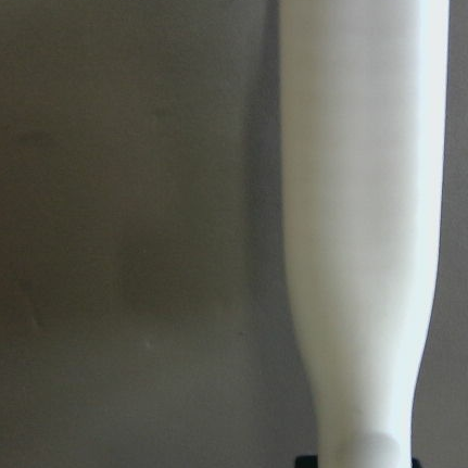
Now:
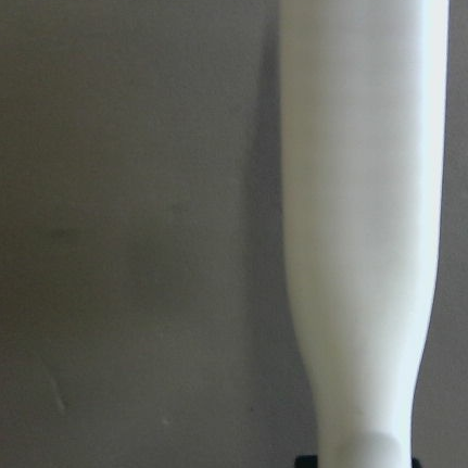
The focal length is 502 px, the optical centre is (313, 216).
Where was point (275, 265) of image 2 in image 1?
[267, 179]
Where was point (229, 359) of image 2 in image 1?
[216, 280]
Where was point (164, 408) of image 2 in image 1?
[145, 331]
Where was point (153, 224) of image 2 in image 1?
[133, 129]
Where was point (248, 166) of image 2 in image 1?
[239, 67]
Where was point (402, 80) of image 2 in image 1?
moved
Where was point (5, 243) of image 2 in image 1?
out of view
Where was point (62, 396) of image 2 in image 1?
[33, 316]
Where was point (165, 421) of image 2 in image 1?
[146, 345]
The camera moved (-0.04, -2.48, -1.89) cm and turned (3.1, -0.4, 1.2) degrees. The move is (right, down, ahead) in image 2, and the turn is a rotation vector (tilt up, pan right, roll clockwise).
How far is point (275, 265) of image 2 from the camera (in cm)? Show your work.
Match in image 1: (267, 179)
Lens distortion: small
Corrected for the turn = (267, 179) rotated by (-3.1, 0.4, -1.2) degrees = (270, 207)
Disparity in y = 207 - 265 = -58 px
Pixels from centre = 207 - 216 = -9 px
Depth = (focal length * move down - pixels from centre * move ahead) / disparity = (502 * (-2.48) - (-9) * (-1.89)) / (-58) = (-1244.96 - 17.01) / (-58) = -1261.97 / (-58) = 21.8 cm
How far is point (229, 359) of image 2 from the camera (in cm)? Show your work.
Match in image 1: (216, 280)
Lens distortion: small
Corrected for the turn = (216, 280) rotated by (-3.1, 0.4, -1.2) degrees = (220, 310)
Disparity in y = 310 - 359 = -49 px
Pixels from centre = 310 - 216 = 94 px
Depth = (focal length * move down - pixels from centre * move ahead) / disparity = (502 * (-2.48) - 94 * (-1.89)) / (-49) = (-1244.96 - (-177.66)) / (-49) = -1067.3 / (-49) = 21.8 cm
